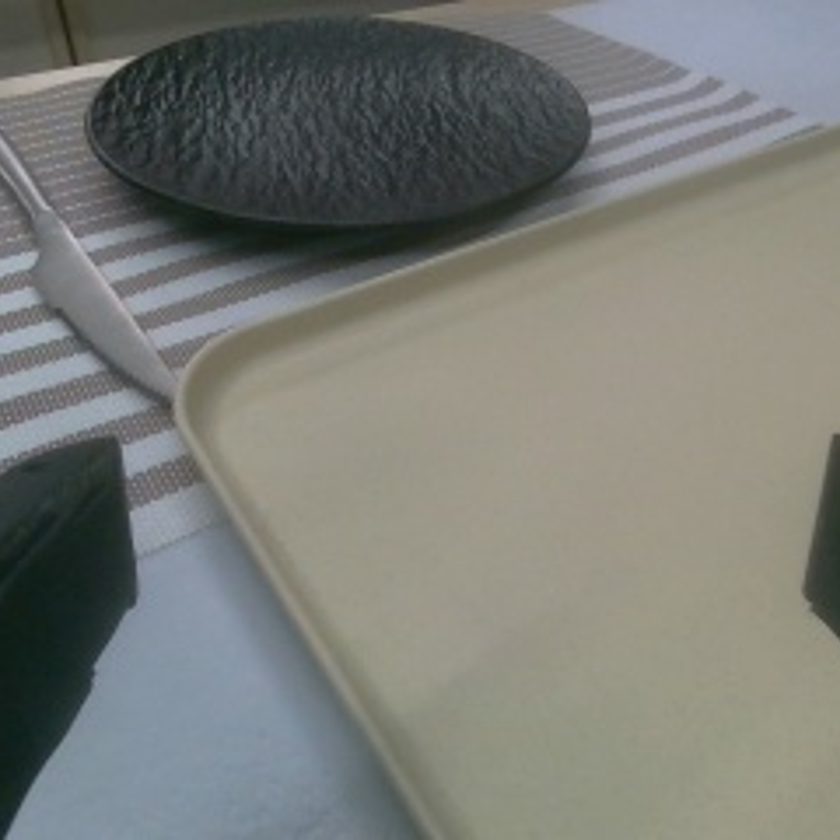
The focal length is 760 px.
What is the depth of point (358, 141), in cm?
32.5
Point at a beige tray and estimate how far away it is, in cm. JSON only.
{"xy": [512, 442], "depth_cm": 21.1}
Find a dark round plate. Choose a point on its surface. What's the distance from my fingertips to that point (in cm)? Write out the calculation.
Where the fingertips would meet: pixel (460, 470), depth ≈ 11.4 cm
Dark round plate: pixel (320, 120), depth ≈ 33.9 cm
Forward = object depth − fingertip depth = 33.9 − 11.4 = 22.5 cm
Right of the fingertips ≈ -4.4 cm
Down from the fingertips ≈ -14.2 cm
Total distance = √(forward² + right² + down²) = √(22.5² + (-4.4)² + (-14.2)²) = 27.0 cm
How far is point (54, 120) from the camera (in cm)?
35.1
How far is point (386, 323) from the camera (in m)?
0.24
